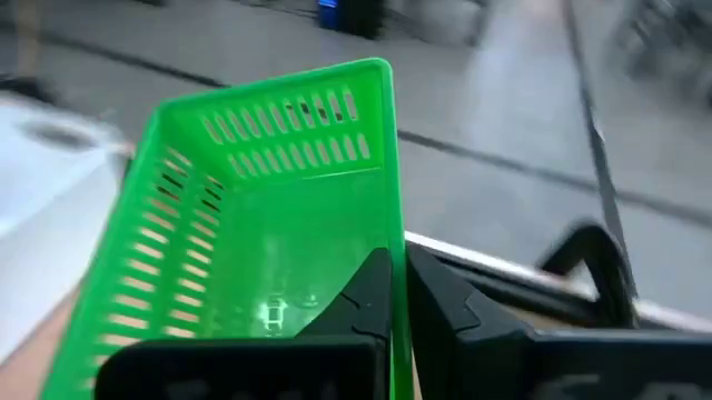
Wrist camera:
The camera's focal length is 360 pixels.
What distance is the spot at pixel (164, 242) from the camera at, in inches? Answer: Looks like 6.5 in.
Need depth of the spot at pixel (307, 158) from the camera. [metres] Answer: The depth is 0.199 m.
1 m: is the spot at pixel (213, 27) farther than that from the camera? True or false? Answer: True
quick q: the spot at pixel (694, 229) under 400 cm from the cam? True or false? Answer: True
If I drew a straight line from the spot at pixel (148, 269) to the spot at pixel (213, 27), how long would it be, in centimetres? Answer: 265.7 cm or so.
